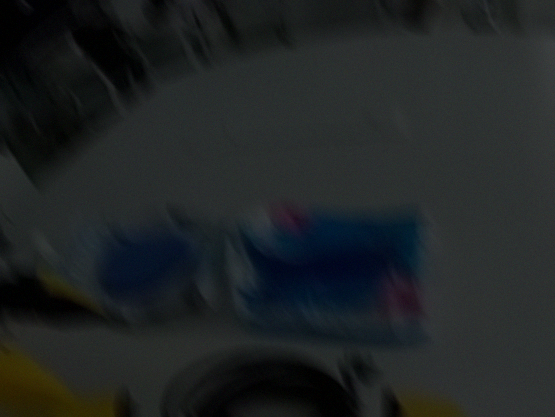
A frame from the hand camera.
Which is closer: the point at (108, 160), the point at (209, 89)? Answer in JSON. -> {"estimate": "point at (108, 160)"}
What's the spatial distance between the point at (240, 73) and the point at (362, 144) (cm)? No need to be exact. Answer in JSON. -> {"estimate_cm": 49}
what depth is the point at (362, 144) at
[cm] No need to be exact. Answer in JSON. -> {"estimate_cm": 37}
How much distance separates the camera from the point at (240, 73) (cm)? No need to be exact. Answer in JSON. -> {"estimate_cm": 76}
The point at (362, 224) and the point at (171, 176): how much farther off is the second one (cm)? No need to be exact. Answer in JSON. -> {"estimate_cm": 17}
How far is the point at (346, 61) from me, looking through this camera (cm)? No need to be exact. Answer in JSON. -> {"estimate_cm": 63}
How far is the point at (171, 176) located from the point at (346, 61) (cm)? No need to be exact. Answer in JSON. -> {"estimate_cm": 42}
